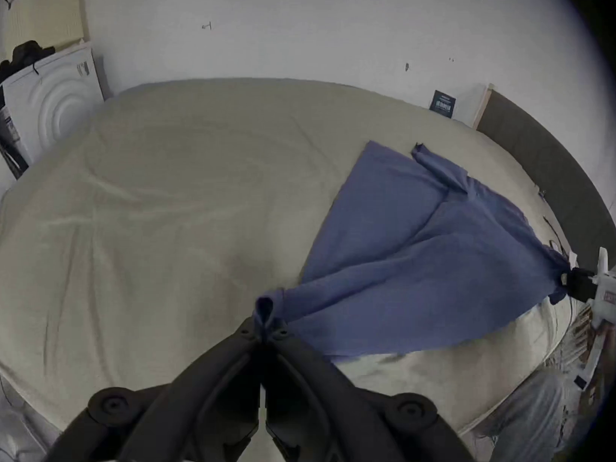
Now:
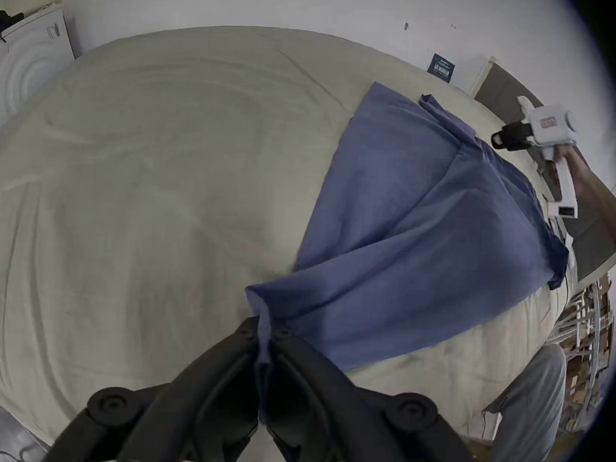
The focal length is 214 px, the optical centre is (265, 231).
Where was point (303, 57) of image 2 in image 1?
[307, 119]
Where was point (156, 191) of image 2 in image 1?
[193, 249]
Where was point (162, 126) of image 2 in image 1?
[193, 193]
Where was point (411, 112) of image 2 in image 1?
[401, 167]
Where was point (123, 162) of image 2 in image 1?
[165, 222]
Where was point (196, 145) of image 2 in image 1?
[221, 213]
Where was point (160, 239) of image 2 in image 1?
[198, 284]
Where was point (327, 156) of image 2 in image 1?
[319, 222]
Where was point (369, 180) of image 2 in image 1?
[351, 240]
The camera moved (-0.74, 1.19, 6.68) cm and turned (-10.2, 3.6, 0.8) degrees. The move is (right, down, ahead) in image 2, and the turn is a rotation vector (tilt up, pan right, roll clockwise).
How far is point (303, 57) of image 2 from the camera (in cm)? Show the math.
Same point in image 1: (307, 119)
Lens distortion: too large to triangulate
Depth by eye ≈ 32.9 cm
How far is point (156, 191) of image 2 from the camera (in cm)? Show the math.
Same point in image 1: (193, 249)
Lens distortion: too large to triangulate
Depth by eye ≈ 14.6 cm
